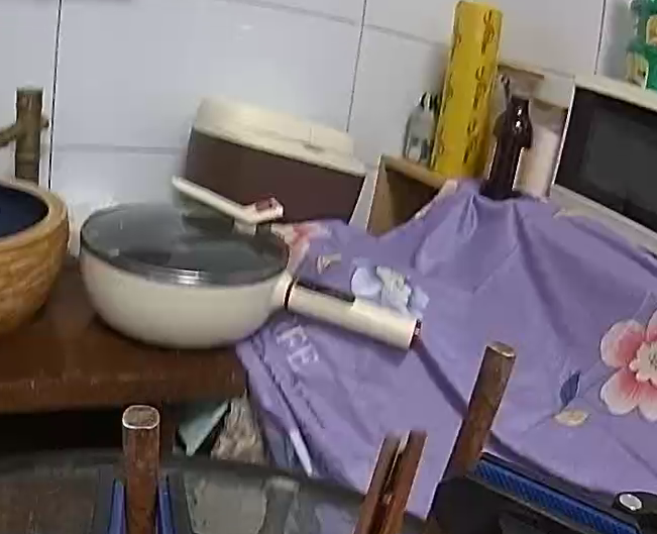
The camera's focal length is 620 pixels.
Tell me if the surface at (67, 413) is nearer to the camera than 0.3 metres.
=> No.
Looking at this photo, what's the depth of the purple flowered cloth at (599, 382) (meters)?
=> 0.827
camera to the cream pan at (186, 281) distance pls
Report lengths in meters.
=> 0.714
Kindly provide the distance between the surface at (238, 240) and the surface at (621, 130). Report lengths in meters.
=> 0.675
